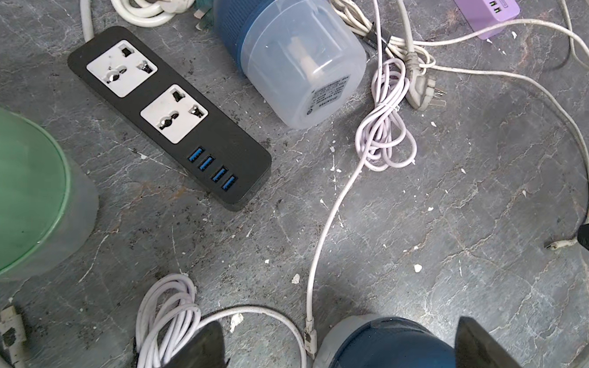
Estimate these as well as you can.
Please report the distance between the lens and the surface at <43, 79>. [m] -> 0.262
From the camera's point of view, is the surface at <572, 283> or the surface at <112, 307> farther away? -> surface at <572, 283>
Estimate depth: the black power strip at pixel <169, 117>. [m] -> 0.237
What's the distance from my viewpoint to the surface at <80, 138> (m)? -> 0.255
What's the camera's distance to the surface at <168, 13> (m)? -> 0.280
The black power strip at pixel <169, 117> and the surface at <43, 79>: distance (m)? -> 0.109
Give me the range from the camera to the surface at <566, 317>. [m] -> 0.265
